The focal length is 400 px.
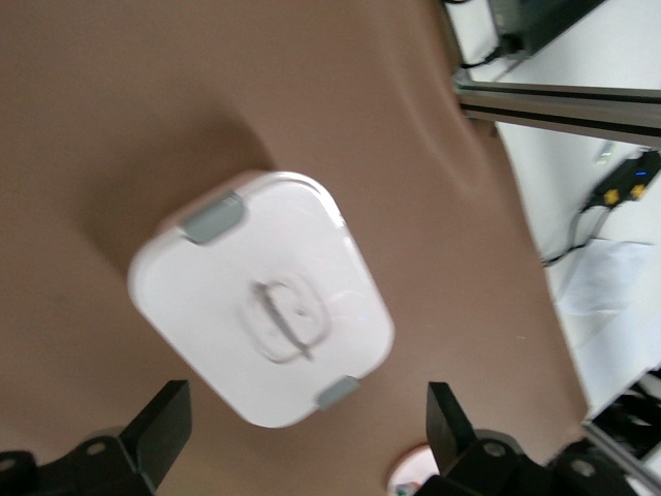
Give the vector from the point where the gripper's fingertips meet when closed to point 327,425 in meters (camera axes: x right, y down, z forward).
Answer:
(-0.002, 0.289, 0.646)

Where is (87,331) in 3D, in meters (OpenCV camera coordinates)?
(-0.343, 0.110, 0.553)

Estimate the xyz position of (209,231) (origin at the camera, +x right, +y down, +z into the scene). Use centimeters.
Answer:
(-12.6, -2.1, 40.6)

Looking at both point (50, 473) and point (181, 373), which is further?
point (181, 373)

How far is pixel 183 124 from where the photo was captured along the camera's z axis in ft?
1.642

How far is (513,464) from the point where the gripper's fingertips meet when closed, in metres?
0.086

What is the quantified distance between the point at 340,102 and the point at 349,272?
0.808 ft

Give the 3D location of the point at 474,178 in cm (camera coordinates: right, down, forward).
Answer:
(24.9, -13.1, 70.8)

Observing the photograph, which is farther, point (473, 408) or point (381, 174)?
point (473, 408)

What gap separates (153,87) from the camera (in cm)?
47.2

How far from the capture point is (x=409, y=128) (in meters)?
0.622

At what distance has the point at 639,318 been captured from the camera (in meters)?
1.148

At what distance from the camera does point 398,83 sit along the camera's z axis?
586mm

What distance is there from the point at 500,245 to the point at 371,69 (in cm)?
44.1

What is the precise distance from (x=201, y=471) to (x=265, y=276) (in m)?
0.493

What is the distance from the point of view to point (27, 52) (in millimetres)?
418

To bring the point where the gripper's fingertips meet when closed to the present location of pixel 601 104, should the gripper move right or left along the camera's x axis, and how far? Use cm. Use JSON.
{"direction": "right", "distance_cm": 29.4}

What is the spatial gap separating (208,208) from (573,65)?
0.692m

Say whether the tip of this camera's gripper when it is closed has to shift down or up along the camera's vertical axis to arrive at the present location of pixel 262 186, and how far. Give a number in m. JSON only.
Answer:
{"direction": "up", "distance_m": 0.130}

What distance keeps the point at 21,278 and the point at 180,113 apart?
28.7cm

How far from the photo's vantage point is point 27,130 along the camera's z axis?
1.452ft

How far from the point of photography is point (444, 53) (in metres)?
0.596

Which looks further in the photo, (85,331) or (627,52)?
(627,52)

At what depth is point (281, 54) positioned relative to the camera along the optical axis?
1.681 ft

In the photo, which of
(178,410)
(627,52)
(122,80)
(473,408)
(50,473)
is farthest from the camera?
(473,408)

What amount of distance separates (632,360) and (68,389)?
1475mm

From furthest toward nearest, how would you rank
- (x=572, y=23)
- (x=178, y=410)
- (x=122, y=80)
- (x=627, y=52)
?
1. (x=627, y=52)
2. (x=572, y=23)
3. (x=122, y=80)
4. (x=178, y=410)
